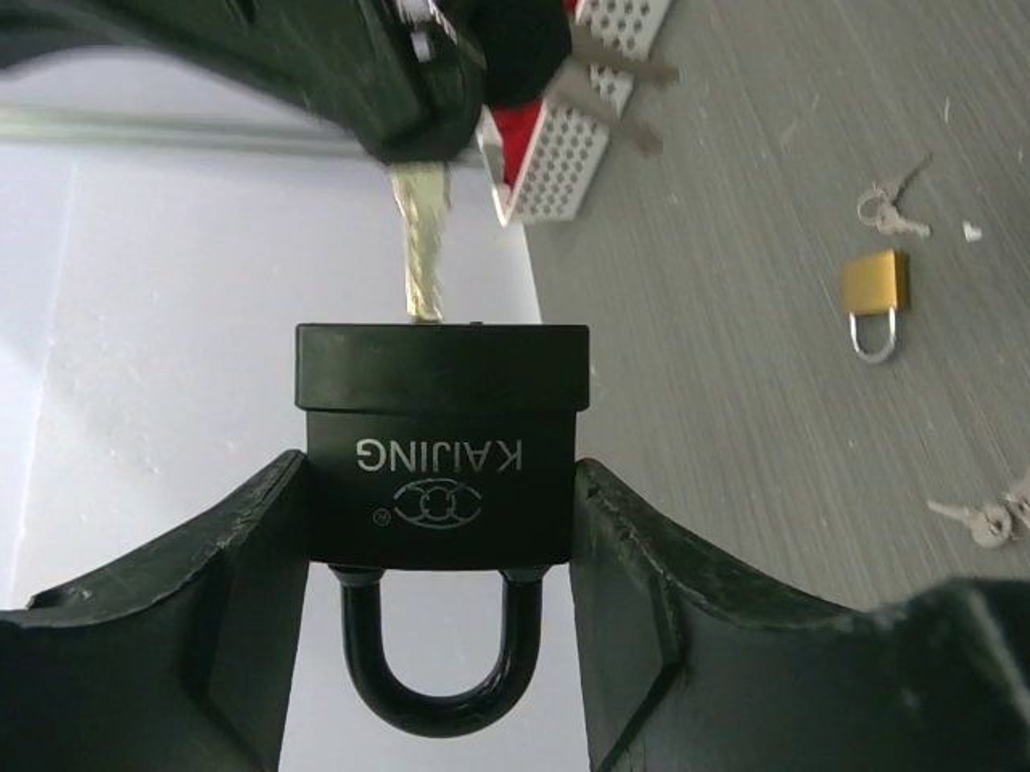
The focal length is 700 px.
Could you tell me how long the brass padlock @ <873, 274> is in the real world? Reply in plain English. About 6.0 centimeters, I think.
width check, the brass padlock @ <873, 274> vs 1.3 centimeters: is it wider Yes
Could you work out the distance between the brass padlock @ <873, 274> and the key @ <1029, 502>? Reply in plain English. Estimated: 13.7 centimeters.
